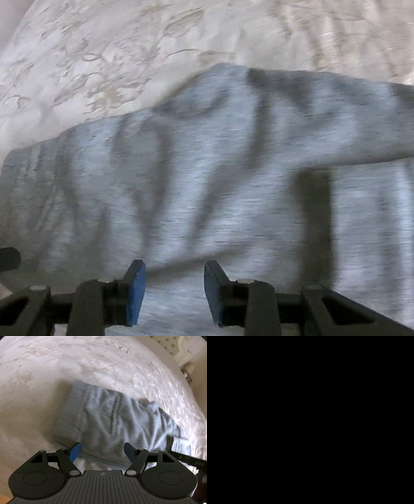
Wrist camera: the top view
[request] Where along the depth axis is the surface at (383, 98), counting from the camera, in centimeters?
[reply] 22.0 cm
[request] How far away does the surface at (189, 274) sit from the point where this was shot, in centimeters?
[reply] 20.2 cm
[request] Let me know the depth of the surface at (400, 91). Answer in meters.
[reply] 0.218 m
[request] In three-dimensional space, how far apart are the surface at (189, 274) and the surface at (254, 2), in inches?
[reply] 12.8 in
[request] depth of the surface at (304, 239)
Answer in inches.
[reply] 7.6 in
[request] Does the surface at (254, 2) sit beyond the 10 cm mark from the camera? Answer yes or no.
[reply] yes
